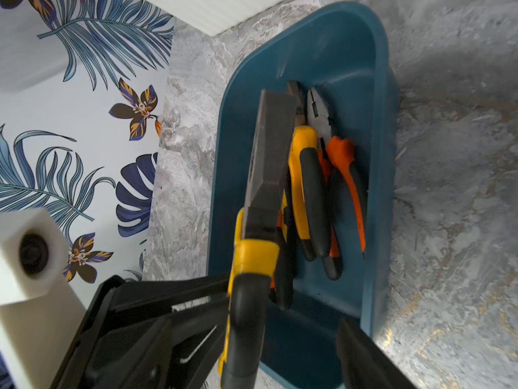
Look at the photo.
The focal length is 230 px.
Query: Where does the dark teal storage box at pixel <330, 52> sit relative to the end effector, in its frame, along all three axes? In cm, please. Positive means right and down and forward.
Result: 5.9, -10.3, 16.0
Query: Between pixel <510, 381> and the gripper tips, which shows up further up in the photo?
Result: the gripper tips
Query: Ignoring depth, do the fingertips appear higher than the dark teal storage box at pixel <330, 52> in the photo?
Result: no
